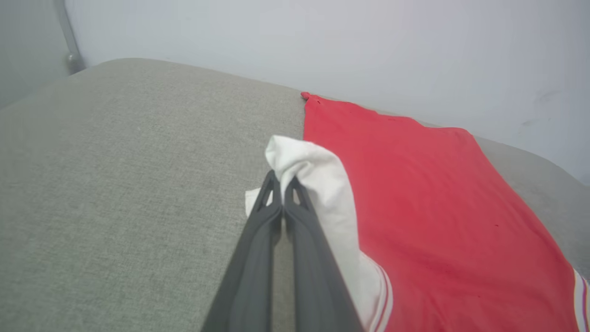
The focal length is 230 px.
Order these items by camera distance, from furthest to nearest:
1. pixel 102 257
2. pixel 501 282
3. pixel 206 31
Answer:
pixel 206 31 → pixel 501 282 → pixel 102 257

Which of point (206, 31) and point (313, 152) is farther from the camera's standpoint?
point (206, 31)

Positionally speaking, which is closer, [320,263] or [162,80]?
[320,263]

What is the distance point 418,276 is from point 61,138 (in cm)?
40.3

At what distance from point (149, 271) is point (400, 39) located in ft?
2.267

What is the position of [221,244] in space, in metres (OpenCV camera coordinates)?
(-0.062, 0.075, 0.192)

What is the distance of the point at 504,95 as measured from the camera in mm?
652

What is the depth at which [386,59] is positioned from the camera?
2.023 feet

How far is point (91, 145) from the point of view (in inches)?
9.59

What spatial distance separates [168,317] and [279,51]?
623 millimetres

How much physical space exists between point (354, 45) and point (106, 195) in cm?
61.6

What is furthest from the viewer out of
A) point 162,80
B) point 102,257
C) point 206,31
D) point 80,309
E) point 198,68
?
point 206,31

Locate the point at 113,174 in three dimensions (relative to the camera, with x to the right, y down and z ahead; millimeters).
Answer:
(-179, 17, 220)

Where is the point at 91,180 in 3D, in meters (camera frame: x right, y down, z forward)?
(-0.195, 0.023, 0.211)

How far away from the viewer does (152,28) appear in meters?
0.615

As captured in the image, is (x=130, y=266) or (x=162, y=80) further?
(x=162, y=80)

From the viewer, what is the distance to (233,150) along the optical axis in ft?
0.911

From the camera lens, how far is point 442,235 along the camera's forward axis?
9.80 inches

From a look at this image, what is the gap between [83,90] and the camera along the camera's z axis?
326mm

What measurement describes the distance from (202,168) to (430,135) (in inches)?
16.12

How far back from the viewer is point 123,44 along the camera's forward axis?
2.127 feet

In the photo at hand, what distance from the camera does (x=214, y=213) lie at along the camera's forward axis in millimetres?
210

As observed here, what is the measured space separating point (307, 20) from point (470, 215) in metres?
0.547
